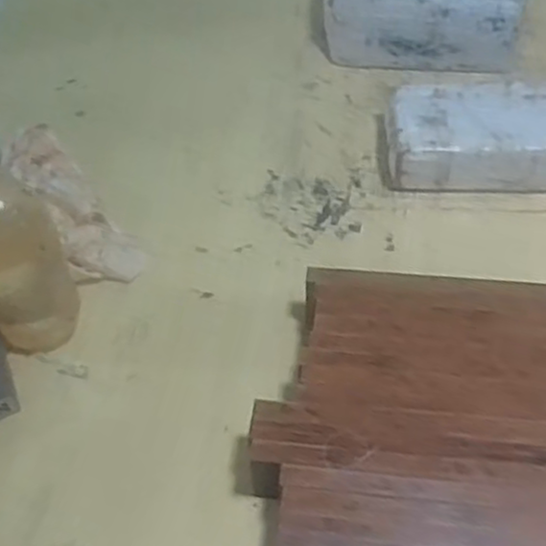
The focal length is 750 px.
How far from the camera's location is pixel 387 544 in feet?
1.567

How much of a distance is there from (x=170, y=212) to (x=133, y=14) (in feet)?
1.200

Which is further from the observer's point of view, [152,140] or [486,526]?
[152,140]

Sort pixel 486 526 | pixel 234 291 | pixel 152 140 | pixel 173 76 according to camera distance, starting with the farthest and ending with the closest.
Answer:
pixel 173 76 → pixel 152 140 → pixel 234 291 → pixel 486 526

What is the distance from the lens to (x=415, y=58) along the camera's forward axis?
84.1 cm

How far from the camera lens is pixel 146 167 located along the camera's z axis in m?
0.769

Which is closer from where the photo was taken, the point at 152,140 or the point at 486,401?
the point at 486,401

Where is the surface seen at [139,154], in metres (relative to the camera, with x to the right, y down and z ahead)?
(-0.141, -0.126, 0.782)

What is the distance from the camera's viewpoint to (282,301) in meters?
0.669

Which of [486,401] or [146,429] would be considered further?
[146,429]

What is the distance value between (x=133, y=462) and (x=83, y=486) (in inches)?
1.61

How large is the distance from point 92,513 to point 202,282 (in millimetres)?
222

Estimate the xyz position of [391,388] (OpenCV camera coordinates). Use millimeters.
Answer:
(84, 81, 537)

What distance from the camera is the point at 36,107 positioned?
0.818 meters

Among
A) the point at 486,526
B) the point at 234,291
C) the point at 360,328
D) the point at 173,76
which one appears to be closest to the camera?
the point at 486,526

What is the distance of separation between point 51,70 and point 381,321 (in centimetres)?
54.5

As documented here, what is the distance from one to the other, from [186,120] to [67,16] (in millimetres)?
271

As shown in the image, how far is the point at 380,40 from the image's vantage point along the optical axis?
2.716 feet

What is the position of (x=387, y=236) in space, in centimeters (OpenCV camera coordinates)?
(10.7, -3.5, 70.8)

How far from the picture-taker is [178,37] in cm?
93.5

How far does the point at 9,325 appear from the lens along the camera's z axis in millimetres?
615

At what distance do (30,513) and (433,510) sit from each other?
0.950 feet

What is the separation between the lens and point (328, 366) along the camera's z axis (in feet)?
1.809
